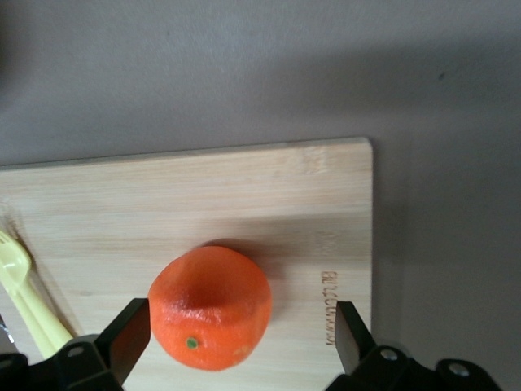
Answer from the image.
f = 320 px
Give me the side offset to the orange seen at (212, 308), measured from the fingertips. Give it in cm. left by 1.7
Relative to the claw's center line in the wrist camera, how far up or down is the orange seen at (212, 308)? Give it in cm. up by 0.3
